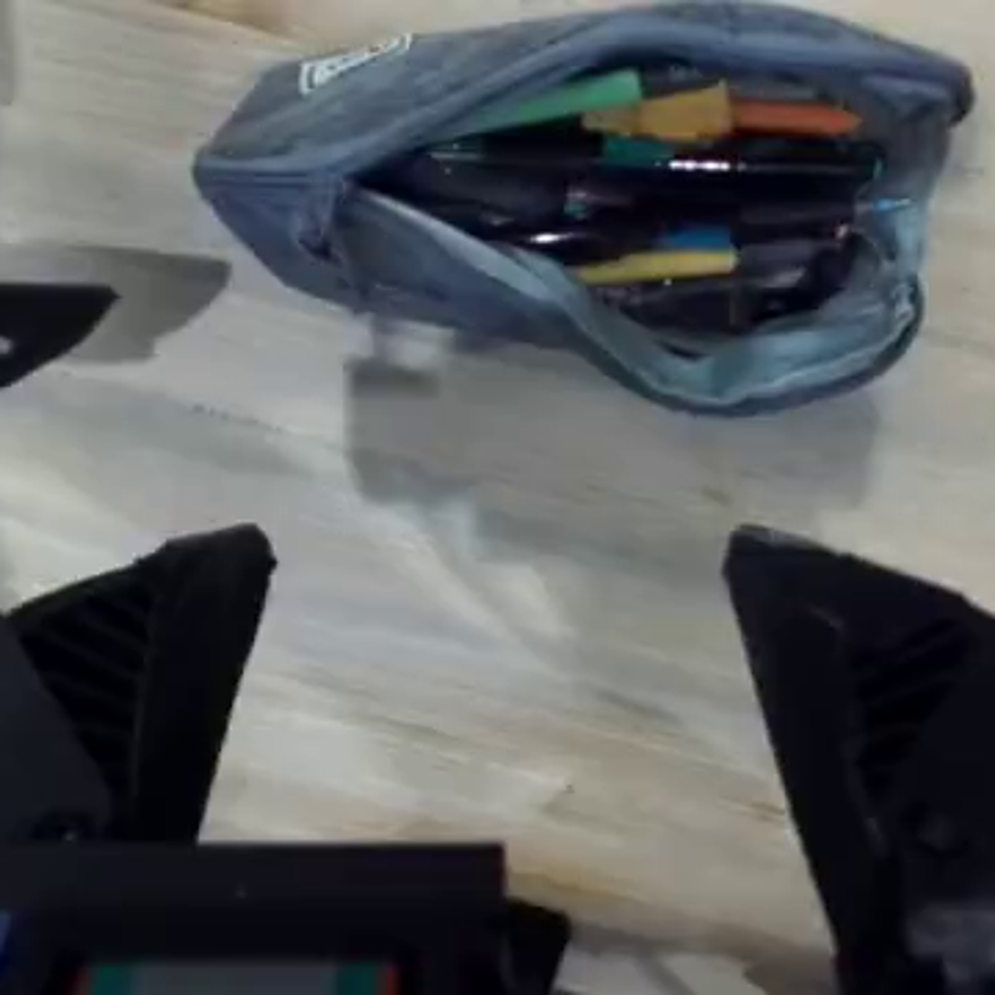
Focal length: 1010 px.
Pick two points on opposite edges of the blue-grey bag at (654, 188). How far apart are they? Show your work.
Real size ≈ 22.3 cm
Opposite edges: (250, 93), (927, 253)
Size in the image = sqrt((927 - 250)^2 + (253 - 93)^2) = 696 px
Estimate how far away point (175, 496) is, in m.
0.403
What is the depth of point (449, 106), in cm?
26.4
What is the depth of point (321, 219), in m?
0.273
